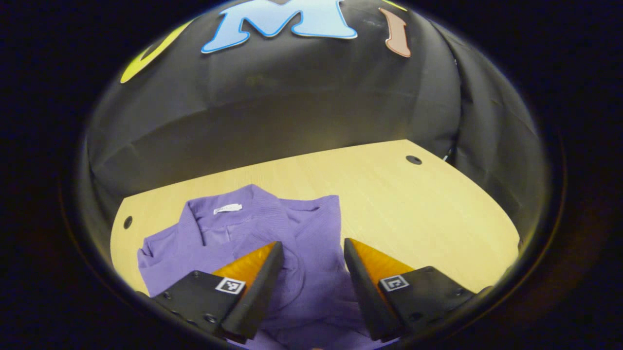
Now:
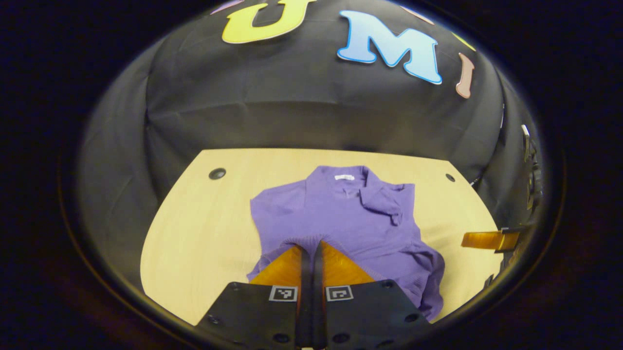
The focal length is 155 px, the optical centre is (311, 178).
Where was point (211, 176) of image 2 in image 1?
[125, 225]
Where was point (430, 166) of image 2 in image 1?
[379, 153]
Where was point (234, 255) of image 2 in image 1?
out of view
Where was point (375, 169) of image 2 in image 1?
[280, 182]
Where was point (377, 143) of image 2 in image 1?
[285, 141]
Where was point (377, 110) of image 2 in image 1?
[264, 96]
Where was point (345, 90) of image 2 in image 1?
[212, 86]
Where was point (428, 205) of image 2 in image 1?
[383, 224]
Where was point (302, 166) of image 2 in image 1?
[185, 202]
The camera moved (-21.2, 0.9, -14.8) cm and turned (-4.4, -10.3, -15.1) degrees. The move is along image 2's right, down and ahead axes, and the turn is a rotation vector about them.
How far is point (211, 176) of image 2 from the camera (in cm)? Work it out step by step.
Same point in image 1: (125, 225)
Lens distortion: too large to triangulate
Depth by eye ~ 40.6 cm
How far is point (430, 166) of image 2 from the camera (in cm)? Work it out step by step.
Same point in image 1: (379, 153)
Lens distortion: too large to triangulate
Depth by eye ~ 51.8 cm
